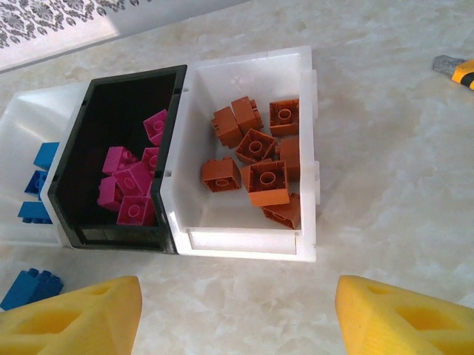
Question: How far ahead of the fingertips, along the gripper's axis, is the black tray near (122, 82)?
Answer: Roughly 0.259 meters.

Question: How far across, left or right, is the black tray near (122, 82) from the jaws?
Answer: 0.123 meters to the left.

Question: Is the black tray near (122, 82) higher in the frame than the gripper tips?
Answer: Yes.

